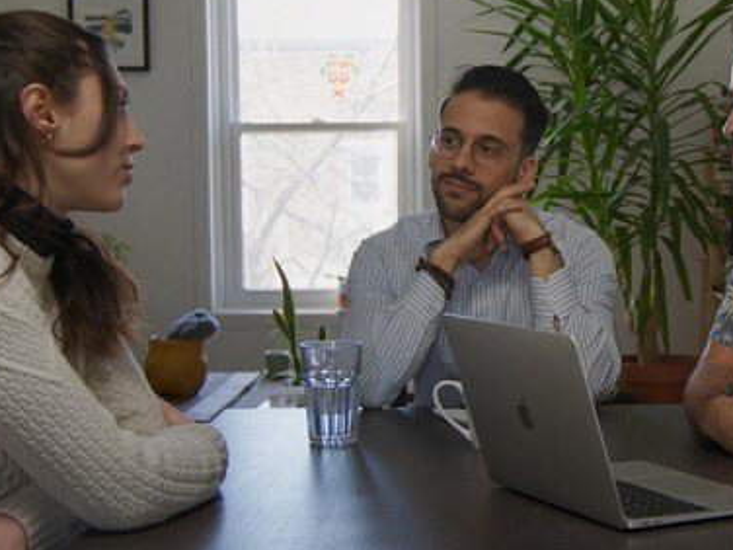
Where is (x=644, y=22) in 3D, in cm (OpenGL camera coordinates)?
(89, 81, -423)

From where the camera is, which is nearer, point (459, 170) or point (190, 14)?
point (459, 170)

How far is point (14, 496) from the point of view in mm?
1328

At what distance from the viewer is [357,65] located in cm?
532

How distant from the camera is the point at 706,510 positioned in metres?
1.29

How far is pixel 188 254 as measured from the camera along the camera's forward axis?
521 cm

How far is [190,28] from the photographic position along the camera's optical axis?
5.16 m

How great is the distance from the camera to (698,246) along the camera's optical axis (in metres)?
4.99

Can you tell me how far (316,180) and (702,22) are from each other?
1.75 meters

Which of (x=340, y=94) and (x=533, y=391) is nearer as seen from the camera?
(x=533, y=391)

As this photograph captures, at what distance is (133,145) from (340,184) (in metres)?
3.79

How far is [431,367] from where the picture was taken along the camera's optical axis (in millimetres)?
2285

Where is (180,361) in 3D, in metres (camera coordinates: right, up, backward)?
(-0.34, -0.16, -2.49)

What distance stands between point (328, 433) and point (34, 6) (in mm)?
3640

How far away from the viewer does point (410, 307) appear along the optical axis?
2149 mm

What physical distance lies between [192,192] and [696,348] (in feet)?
6.74

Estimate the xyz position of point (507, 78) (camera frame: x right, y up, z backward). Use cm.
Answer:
(25, 35, -237)

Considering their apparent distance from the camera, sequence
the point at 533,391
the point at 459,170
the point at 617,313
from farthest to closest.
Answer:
1. the point at 617,313
2. the point at 459,170
3. the point at 533,391

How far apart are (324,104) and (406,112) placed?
33 cm

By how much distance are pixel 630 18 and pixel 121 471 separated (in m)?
3.38

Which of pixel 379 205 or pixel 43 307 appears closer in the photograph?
pixel 43 307

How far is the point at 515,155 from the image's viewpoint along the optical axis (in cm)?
237

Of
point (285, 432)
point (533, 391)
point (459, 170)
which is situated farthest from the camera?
point (459, 170)
